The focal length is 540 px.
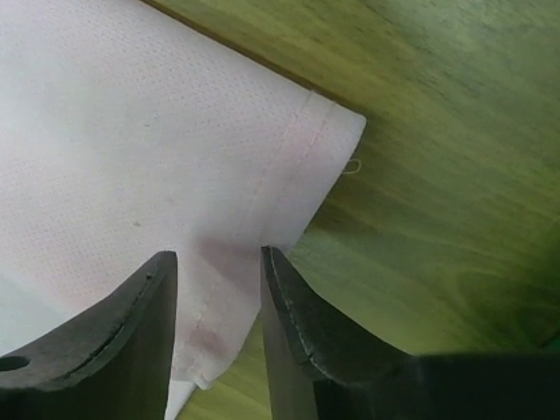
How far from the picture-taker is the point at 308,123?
0.147 meters

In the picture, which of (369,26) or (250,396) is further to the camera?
(250,396)

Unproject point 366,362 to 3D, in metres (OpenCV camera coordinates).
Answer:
(0.011, 0.020, 0.074)

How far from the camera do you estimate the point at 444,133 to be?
5.89 inches

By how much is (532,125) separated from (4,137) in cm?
15.3

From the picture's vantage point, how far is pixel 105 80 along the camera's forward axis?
151 millimetres

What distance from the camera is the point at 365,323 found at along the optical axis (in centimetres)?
17.9

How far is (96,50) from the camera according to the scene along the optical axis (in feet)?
0.485

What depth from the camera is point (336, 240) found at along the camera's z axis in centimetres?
16.7

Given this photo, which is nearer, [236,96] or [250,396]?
[236,96]

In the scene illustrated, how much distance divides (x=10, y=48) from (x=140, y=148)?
48 millimetres

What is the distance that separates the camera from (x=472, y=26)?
137mm

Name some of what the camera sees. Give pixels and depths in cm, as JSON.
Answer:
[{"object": "hem", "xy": [296, 144], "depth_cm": 15.0}]

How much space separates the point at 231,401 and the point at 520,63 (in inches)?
5.86

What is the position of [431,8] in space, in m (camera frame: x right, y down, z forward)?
(0.038, -0.051, 0.136)

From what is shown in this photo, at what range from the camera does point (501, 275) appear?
0.165 meters

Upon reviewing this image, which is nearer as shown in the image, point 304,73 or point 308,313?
point 308,313

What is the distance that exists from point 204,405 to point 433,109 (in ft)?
0.447
